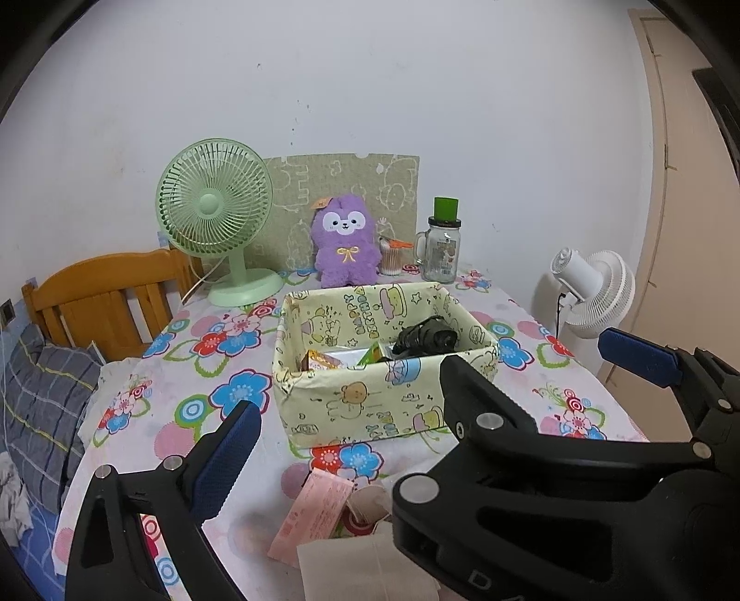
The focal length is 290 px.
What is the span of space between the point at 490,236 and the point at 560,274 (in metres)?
0.230

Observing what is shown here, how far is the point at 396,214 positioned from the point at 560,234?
56.4cm

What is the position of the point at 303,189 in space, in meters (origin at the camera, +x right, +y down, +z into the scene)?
(-0.161, -0.310, 0.597)

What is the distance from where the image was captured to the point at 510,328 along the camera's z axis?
449 millimetres

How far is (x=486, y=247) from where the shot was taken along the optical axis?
739 mm

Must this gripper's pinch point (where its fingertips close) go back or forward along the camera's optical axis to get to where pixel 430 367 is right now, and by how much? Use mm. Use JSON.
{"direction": "forward", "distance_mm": 88}

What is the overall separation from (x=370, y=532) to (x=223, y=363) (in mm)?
296

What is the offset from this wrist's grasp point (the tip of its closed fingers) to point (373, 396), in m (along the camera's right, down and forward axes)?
(0.001, 0.023, 0.089)

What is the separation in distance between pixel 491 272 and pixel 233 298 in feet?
2.253

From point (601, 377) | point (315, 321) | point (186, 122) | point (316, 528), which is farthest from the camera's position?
point (601, 377)

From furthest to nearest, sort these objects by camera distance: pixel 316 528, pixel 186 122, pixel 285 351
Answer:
pixel 186 122 > pixel 285 351 > pixel 316 528

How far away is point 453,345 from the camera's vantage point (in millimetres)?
279

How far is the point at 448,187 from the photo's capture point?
2.111ft

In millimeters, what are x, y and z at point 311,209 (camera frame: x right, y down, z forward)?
(-146, -268, 622)

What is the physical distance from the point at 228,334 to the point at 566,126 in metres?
1.061

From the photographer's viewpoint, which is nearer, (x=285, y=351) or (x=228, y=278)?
(x=285, y=351)

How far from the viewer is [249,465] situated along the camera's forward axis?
22.8 centimetres

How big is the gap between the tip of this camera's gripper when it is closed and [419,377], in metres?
0.098

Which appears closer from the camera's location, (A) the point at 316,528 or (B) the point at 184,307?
(A) the point at 316,528

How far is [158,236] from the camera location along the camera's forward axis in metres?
0.563

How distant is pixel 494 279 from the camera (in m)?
0.789

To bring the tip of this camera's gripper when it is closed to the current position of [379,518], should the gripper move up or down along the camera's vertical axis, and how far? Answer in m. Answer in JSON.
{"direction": "down", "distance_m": 0.116}

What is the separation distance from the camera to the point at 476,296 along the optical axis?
55.9 cm

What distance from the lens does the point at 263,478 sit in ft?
0.716

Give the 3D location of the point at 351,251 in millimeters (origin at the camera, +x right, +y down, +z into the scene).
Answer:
(-43, -143, 558)

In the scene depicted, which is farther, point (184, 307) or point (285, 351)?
point (184, 307)

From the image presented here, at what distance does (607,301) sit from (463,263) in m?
0.434
